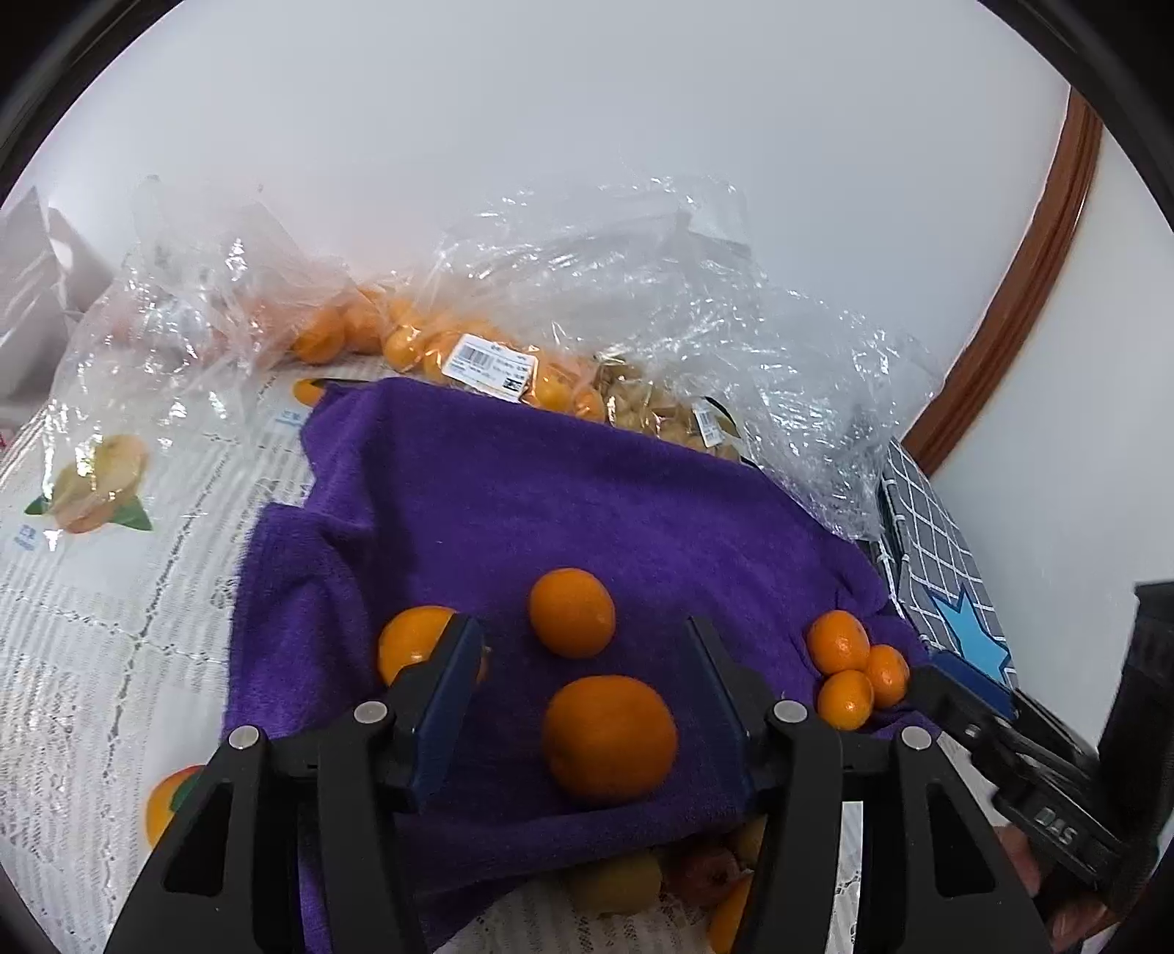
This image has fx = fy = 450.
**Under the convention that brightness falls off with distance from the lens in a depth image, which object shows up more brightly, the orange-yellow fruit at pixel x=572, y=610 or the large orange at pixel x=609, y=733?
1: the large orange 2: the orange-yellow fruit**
1

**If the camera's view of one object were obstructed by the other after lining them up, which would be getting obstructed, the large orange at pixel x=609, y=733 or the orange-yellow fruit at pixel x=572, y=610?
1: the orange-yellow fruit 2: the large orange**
1

